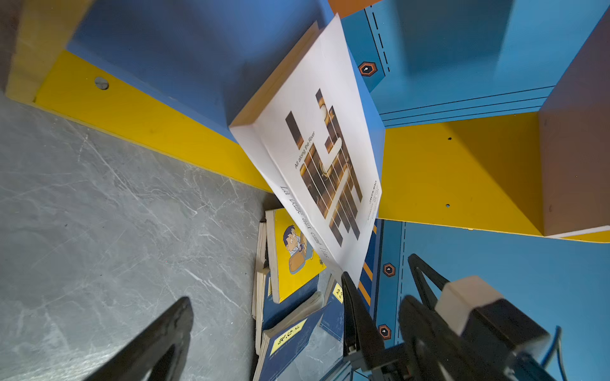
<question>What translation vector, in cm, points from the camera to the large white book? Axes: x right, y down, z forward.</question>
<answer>(0.2, -4.3, 17.2)</answer>
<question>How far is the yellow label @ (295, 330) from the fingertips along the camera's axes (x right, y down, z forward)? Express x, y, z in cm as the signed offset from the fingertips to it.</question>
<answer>(-0.2, 20.6, 31.6)</answer>
